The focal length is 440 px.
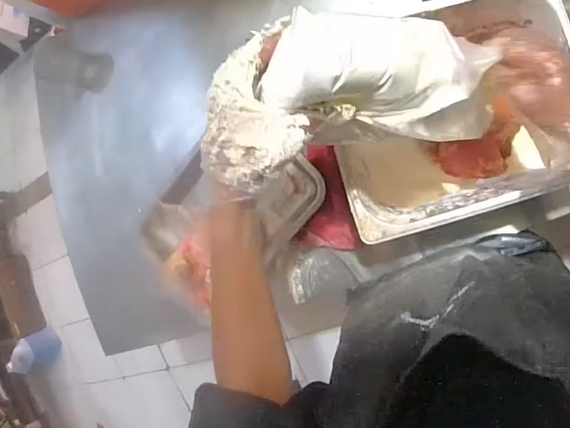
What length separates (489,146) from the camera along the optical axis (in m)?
0.544

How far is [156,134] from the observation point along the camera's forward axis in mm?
766

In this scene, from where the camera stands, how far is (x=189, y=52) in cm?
74.8

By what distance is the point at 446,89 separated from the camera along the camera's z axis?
36.0cm

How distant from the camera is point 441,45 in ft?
1.117

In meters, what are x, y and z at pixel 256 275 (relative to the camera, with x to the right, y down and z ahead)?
(-0.028, 0.056, 0.407)

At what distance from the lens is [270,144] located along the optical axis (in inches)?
13.45

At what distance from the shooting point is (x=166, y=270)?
713mm

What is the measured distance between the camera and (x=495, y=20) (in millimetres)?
540

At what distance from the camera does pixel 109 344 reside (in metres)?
0.819
